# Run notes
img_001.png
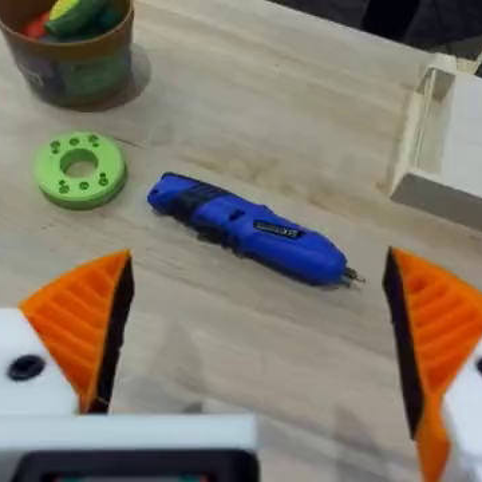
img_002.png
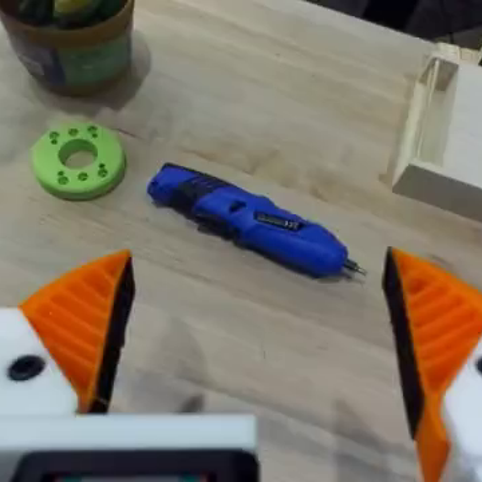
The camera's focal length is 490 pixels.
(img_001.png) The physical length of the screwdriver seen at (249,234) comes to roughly 0.222 meters.
